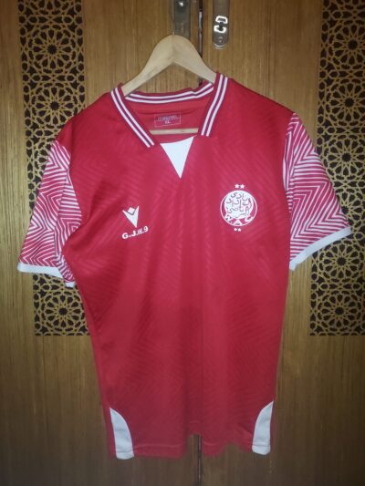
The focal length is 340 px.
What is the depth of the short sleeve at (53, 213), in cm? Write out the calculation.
Edge pixels: (57, 139), (28, 272)
Actual span ≈ 28.3 cm
Span in pixels = √((57 − 28)² + (272 − 139)²) = 136 px
Distance from the camera = focal length × actual span / span in pixels = 340 × 28.3 / 136 = 70.8 cm
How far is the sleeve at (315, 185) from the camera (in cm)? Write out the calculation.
Edge pixels: (293, 113), (304, 261)
Actual span ≈ 28.9 cm
Span in pixels = √((304 − 293)² + (261 − 113)²) = 148 px
Distance from the camera = focal length × actual span / span in pixels = 340 × 28.9 / 148 = 66.4 cm
